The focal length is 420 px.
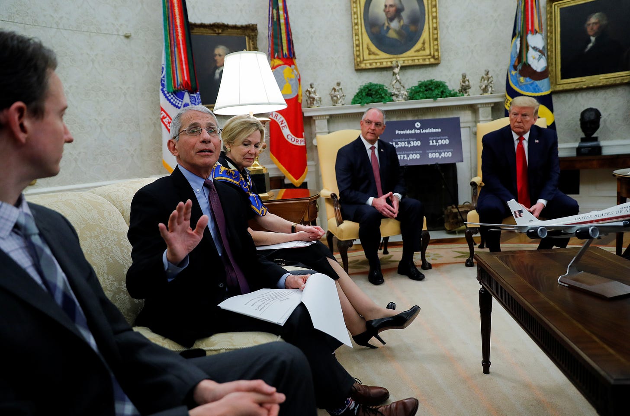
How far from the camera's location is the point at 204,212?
168 cm

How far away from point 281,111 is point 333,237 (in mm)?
1627

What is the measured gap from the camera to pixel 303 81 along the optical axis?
5.46m

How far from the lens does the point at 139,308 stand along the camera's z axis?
1720mm

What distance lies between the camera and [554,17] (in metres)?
5.02

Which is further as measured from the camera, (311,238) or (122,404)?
(311,238)

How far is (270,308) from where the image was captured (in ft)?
4.85

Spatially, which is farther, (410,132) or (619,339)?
(410,132)

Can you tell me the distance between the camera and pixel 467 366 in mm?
2111

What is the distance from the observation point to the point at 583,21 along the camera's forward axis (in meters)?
4.93

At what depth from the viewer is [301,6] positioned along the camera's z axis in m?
5.31

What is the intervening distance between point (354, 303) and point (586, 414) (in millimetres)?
1083

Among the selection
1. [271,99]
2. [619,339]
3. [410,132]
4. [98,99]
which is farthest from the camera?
[410,132]

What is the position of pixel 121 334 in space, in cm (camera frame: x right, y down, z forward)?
(-46, 30, 100)

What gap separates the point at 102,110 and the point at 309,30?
266cm

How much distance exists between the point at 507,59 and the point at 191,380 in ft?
18.4

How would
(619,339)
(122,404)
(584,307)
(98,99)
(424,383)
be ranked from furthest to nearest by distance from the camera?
(98,99) > (424,383) > (584,307) > (619,339) > (122,404)

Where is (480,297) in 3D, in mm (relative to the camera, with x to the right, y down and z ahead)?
(801, 434, 2049)

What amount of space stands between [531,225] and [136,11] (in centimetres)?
452

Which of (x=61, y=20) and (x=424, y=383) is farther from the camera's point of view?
(x=61, y=20)

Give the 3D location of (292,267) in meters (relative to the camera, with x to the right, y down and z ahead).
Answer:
(-0.11, 0.30, 2.13)

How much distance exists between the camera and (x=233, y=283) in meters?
1.72

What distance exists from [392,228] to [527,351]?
166cm
